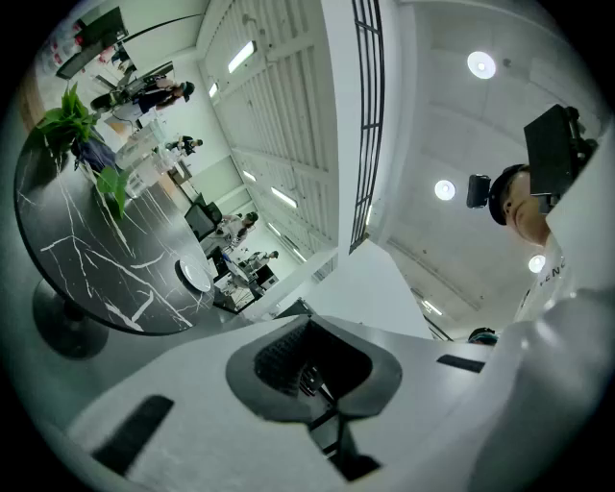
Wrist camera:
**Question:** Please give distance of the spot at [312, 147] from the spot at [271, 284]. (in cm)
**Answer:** 296.5 cm

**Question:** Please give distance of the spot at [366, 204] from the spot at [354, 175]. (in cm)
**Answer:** 113.6 cm

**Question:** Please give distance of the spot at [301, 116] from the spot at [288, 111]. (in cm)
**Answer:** 27.7 cm

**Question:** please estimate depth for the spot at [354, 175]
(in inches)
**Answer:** 78.9 in

